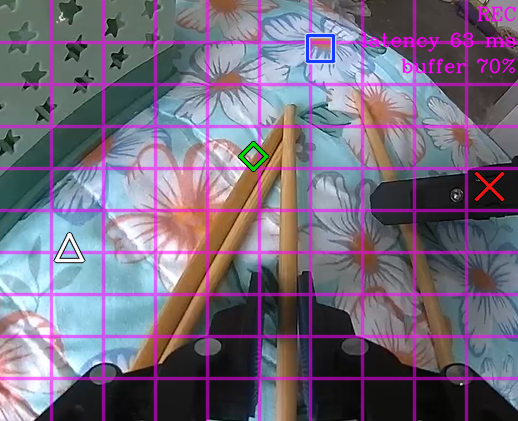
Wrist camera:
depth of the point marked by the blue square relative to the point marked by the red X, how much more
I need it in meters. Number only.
0.092

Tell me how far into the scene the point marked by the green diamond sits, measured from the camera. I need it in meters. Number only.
0.146

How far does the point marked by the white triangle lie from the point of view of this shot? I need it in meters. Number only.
0.108

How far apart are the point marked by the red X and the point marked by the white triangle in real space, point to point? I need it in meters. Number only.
0.148

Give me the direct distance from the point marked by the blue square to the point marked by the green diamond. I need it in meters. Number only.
0.093

